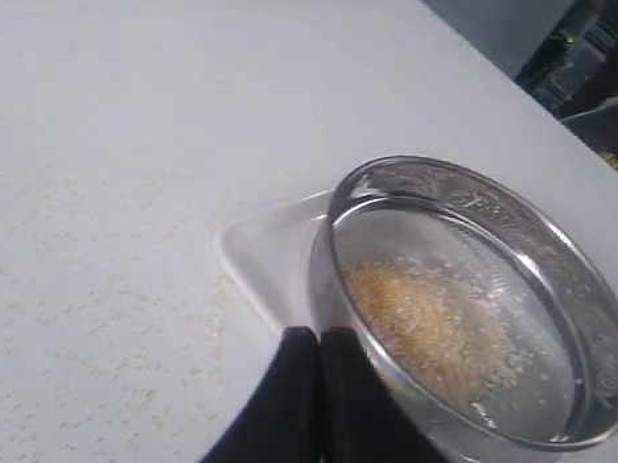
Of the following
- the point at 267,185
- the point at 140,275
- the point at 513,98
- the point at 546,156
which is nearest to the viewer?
the point at 140,275

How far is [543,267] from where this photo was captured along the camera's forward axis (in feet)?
1.56

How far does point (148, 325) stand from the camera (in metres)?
0.33

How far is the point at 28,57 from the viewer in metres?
0.43

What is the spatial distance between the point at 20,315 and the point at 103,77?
0.21 meters

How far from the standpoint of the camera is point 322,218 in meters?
0.44

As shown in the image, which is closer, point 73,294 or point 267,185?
point 73,294

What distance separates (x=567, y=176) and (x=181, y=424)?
1.709 ft

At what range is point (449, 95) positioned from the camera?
2.309 feet

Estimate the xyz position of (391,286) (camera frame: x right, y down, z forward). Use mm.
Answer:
(49, 33, 391)

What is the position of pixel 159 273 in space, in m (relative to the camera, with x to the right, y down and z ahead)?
(-0.082, 0.023, 0.357)

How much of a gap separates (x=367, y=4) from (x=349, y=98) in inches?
10.55

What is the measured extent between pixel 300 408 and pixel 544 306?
0.41 meters

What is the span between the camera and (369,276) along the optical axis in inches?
15.79

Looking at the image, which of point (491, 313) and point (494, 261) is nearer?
point (491, 313)

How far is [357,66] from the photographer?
0.66 m

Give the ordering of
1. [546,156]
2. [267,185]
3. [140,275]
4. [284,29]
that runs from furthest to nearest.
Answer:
[546,156]
[284,29]
[267,185]
[140,275]

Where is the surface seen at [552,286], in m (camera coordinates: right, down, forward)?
(0.174, 0.039, 0.468)

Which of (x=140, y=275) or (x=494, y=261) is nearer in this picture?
(x=140, y=275)

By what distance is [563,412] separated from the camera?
0.41 m

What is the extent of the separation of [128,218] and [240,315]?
87 millimetres

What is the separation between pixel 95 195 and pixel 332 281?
0.478 feet

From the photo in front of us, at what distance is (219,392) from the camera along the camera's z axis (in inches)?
12.73
